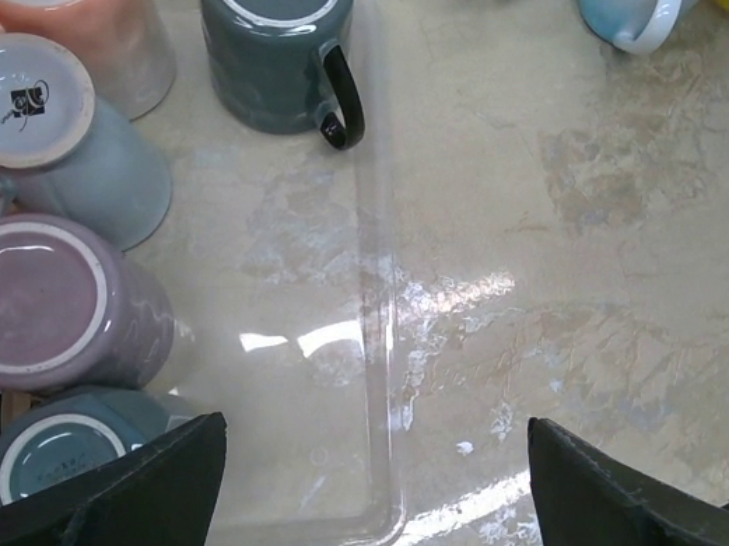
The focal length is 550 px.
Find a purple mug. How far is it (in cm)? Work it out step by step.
Location: (49, 308)
Opposite edges: (61, 219), (61, 387)
Size in pixels = 387 - 219 = 168 px
True size ≈ 7.8 cm
Distance from the camera = focal length × true size / size in pixels = 550 × 7.8 / 168 = 25.5 cm
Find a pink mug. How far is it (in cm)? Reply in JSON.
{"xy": [121, 41], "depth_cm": 29.2}
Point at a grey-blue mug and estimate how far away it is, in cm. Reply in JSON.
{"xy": [279, 69], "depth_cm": 30.5}
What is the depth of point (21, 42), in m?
0.250
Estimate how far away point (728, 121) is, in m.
0.437
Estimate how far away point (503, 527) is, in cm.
35.4
